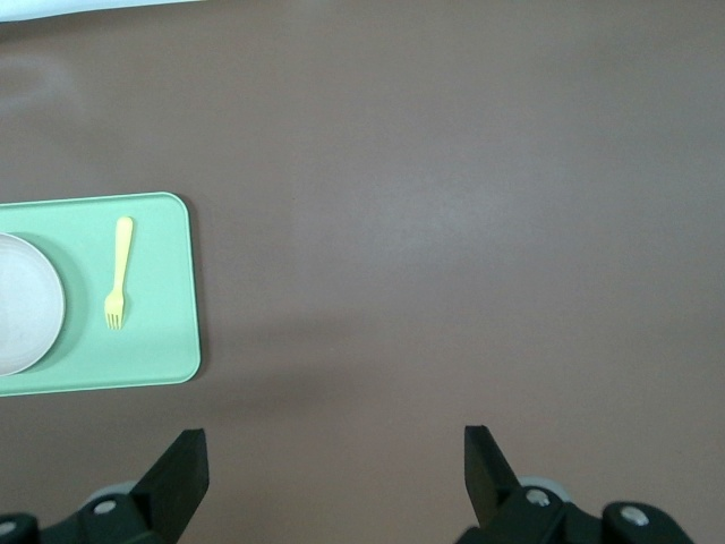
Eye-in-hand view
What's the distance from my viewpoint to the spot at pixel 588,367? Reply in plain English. It's 61.6 centimeters away.
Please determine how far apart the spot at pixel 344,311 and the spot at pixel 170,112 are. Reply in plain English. It comes to 36.6 centimeters.
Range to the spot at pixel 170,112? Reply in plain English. It's about 60.3 centimeters away.
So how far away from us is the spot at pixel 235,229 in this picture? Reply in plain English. That's 60.9 centimeters.
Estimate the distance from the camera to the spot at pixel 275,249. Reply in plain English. Estimated at 61.0 centimeters.
